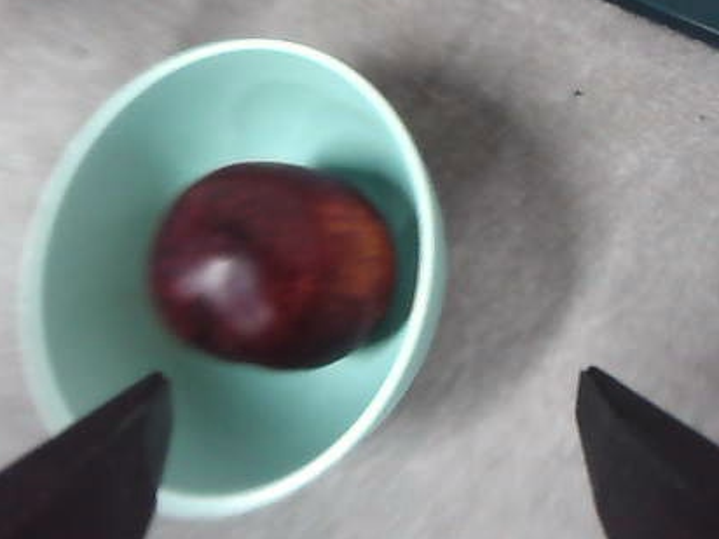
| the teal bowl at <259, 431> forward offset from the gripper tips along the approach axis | 3in |
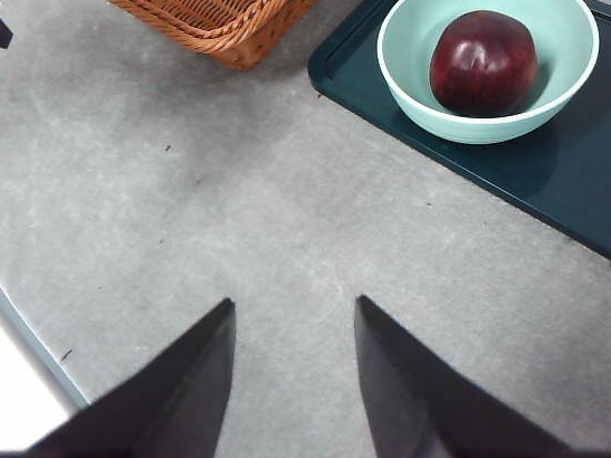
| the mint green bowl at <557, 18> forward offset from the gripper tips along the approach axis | 9in |
